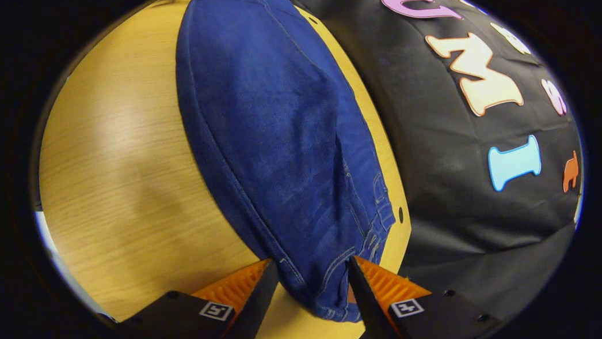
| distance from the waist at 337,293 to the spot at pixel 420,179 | 574 mm |
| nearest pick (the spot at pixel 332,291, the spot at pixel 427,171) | the spot at pixel 332,291 |
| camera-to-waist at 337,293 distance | 160 mm |
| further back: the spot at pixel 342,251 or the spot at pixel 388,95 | the spot at pixel 388,95 |
